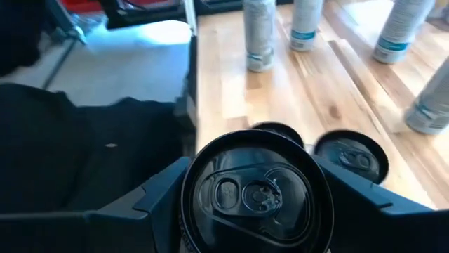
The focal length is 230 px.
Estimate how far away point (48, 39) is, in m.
2.575
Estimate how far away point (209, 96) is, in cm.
46.8
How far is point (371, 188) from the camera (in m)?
0.072
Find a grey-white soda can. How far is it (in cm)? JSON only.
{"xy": [256, 10], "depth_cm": 39.4}
